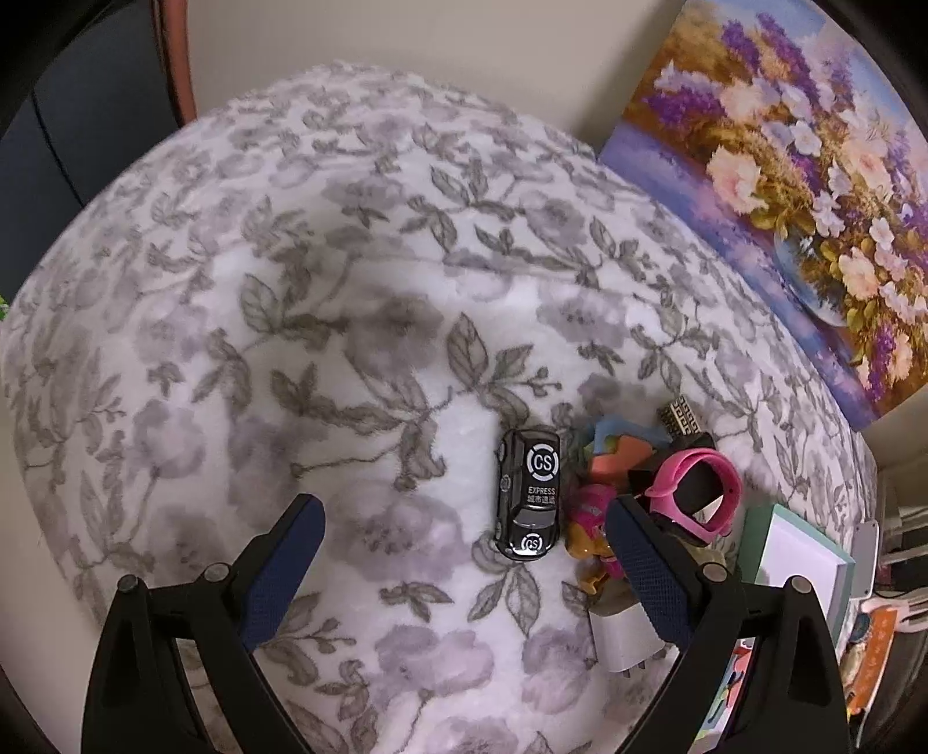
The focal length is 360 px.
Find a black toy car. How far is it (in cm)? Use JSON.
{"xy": [529, 492], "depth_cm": 16.9}
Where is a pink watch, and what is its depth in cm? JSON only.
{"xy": [699, 490], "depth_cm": 15.8}
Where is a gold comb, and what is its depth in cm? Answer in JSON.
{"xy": [683, 419], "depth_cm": 21.4}
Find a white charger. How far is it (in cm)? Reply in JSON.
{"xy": [624, 638], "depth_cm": 14.8}
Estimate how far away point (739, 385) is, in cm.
25.5
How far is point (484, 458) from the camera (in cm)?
19.7
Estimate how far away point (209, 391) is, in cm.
17.8
